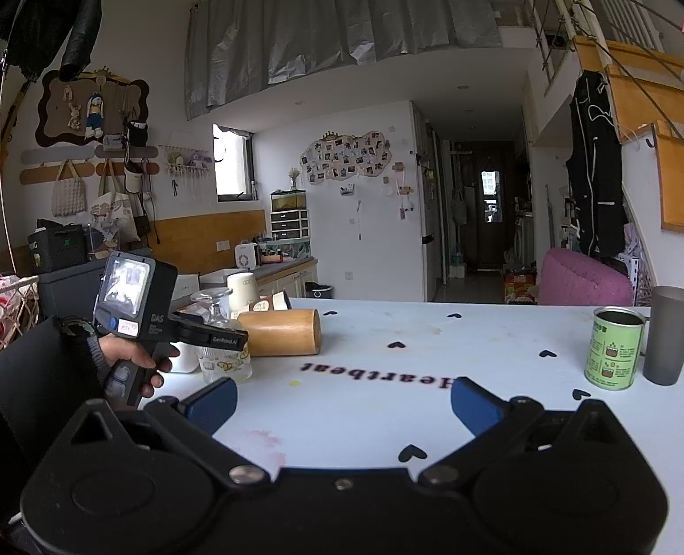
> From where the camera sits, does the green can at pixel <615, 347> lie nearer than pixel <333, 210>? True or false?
True
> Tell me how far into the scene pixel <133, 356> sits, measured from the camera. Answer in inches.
9.7 in.
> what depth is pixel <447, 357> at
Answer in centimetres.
I'd say 43.6 cm.
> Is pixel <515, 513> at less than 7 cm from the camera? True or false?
True
